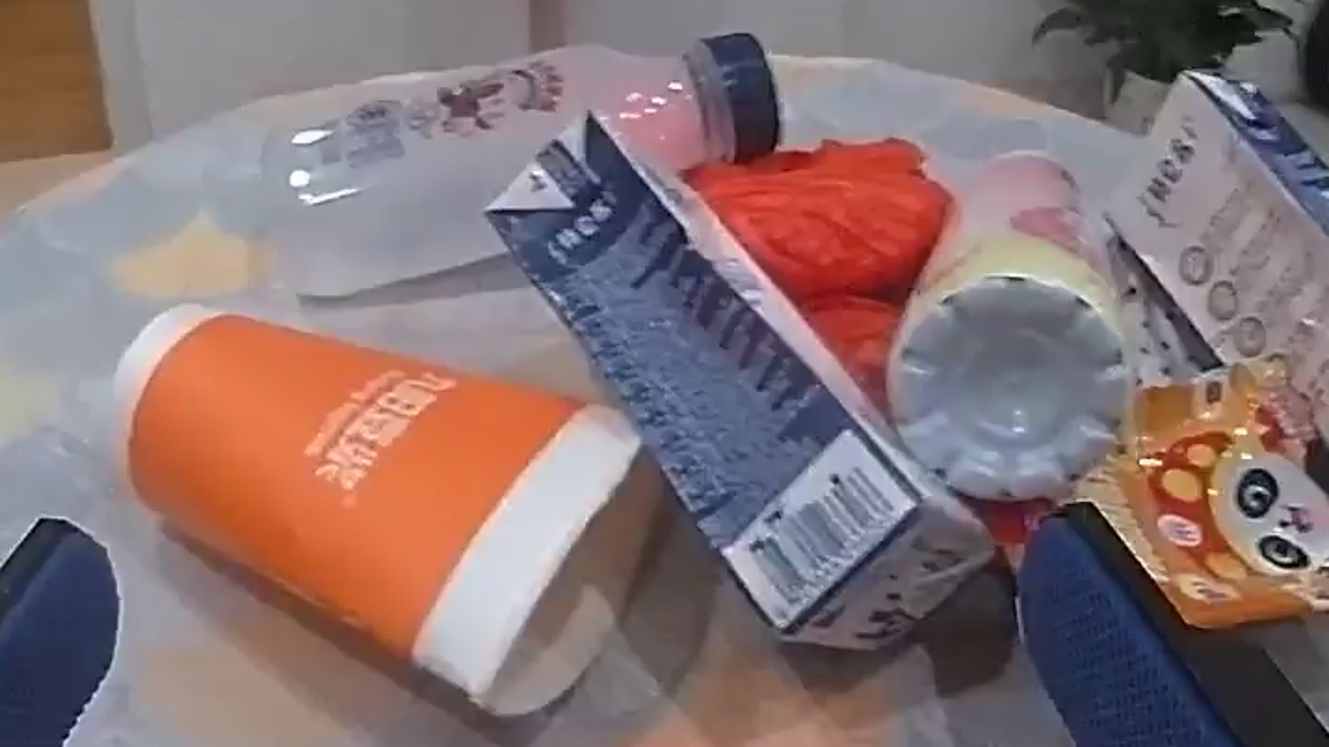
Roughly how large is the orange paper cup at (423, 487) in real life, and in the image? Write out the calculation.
Physical size: about 12.6 cm
Endpoints: (146, 327), (619, 601)
Size in pixels = sqrt((619 - 146)^2 + (601 - 327)^2) = 547 px
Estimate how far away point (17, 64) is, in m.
2.442
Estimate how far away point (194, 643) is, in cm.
23.4
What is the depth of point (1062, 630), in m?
0.096
